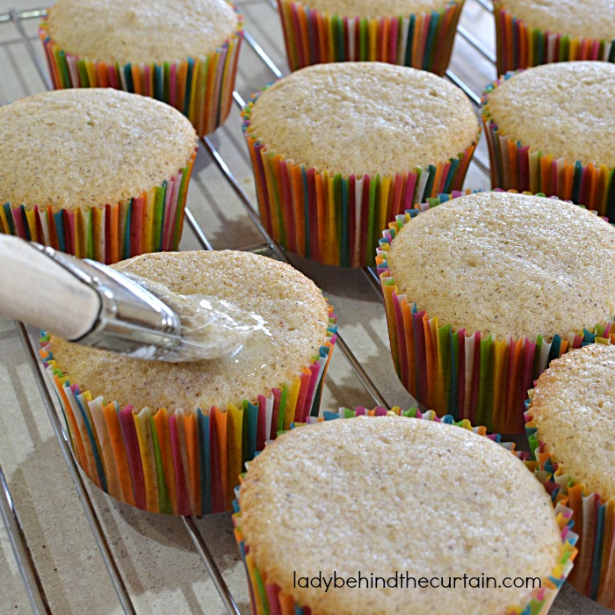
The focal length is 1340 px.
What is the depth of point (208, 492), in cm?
32.3
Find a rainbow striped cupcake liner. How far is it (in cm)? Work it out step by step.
Location: (180, 438)
Endpoints: (75, 454), (317, 412)
Apparent span = √((317 − 75)² + (454 − 412)²) = 246 px
Actual span ≈ 5.8 cm
Distance from the camera = focal length × actual span ÷ apparent span = 1340 × 5.8 ÷ 246 = 31.6 cm
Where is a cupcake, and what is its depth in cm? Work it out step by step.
Location: (197, 399)
Endpoints: (86, 473), (318, 291)
Apparent span = √((318 − 86)² + (473 − 291)²) = 295 px
Actual span ≈ 6.9 cm
Distance from the camera = focal length × actual span ÷ apparent span = 1340 × 6.9 ÷ 295 = 31.3 cm
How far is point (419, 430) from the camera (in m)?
0.298
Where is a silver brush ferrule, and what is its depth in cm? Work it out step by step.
Location: (123, 312)
Endpoints: (33, 243), (169, 352)
Apparent span = √((169 − 33)² + (352 − 243)²) = 174 px
Actual span ≈ 3.6 cm
Distance from the camera = focal length × actual span ÷ apparent span = 1340 × 3.6 ÷ 174 = 27.7 cm
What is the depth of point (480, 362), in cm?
33.3
